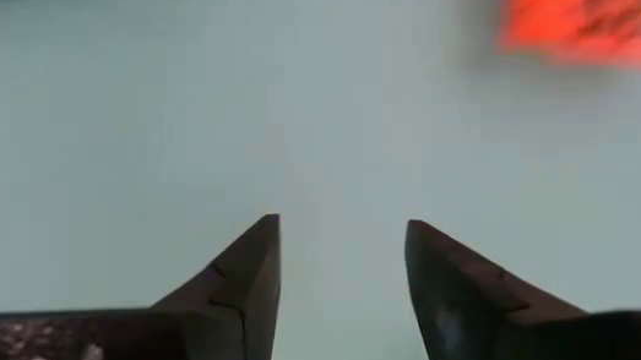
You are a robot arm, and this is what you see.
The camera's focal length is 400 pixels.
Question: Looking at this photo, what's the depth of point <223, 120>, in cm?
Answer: 20.2 cm

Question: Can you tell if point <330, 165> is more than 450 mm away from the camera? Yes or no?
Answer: no

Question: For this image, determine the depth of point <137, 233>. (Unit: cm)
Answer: 20.0 cm

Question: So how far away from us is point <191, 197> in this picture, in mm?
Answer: 204 mm

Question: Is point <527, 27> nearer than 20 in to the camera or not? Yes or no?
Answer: yes

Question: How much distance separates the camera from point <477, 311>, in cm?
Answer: 6.9 cm

